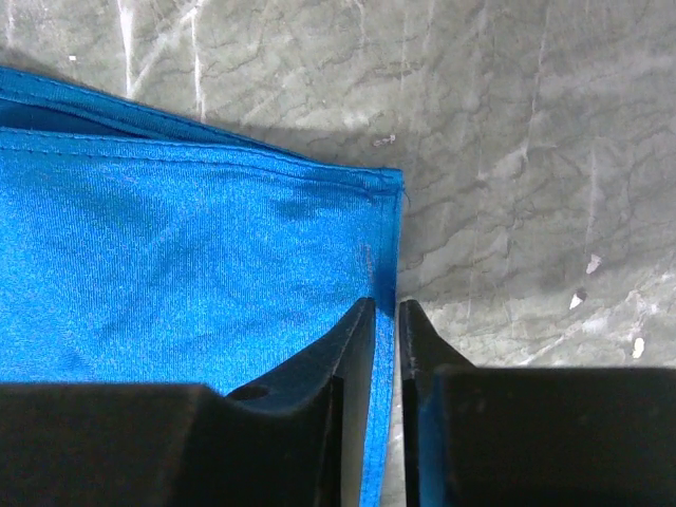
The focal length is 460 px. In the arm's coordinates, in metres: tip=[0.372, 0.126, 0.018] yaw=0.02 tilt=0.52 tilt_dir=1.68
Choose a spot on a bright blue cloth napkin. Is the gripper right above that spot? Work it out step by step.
Bright blue cloth napkin: pixel (168, 248)
Going straight down, the gripper lands at: (390, 297)
Gap right in the picture: about -0.073 m
Gap up in the picture: about 0.018 m
Picture right, in the arm's axes = (cos(yaw), sin(yaw)) = (cos(0.02), sin(0.02)) = (1.000, 0.020)
Picture up, in the arm's axes = (-sin(yaw), cos(yaw)) = (-0.020, 1.000)
Move = gap right * picture right + gap up * picture up = -0.073 * (1.000, 0.020) + 0.018 * (-0.020, 1.000) = (-0.073, 0.017) m
New position = tip + move = (0.372, 0.126) + (-0.073, 0.017) = (0.299, 0.143) m
Distance to move = sqrt((-0.073)^2 + 0.017^2) = 0.075 m
Lined up (within 0.02 m)? 0.075 >= 0.02, so no
